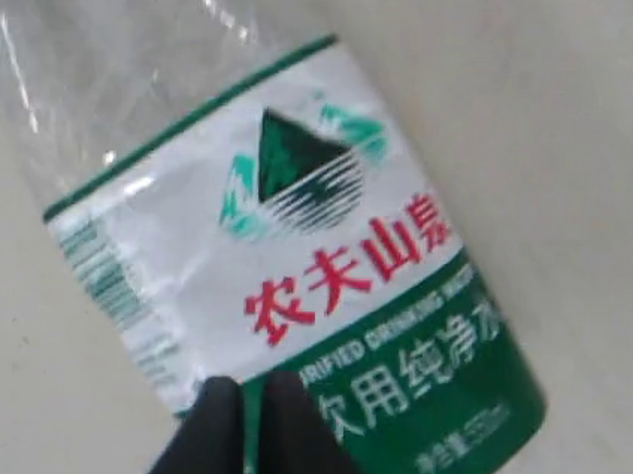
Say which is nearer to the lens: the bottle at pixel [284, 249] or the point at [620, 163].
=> The bottle at pixel [284, 249].
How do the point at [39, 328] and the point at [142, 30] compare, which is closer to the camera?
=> The point at [142, 30].
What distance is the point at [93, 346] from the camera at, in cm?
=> 21.1 cm.
